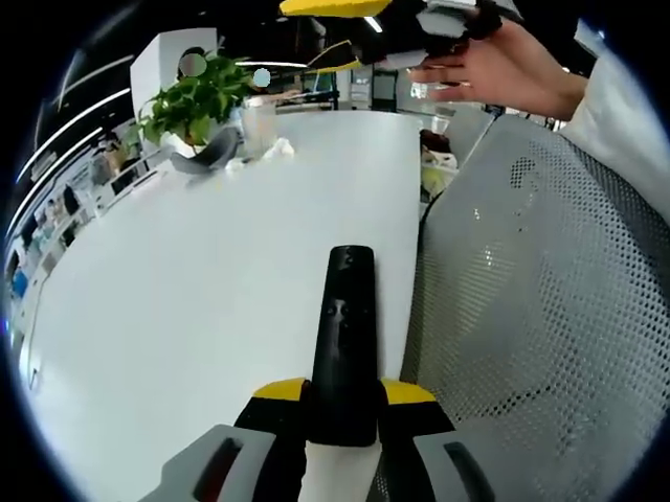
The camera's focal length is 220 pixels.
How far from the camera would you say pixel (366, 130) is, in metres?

0.600 m

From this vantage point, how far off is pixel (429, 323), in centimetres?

16.5 cm

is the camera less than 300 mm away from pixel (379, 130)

Nope

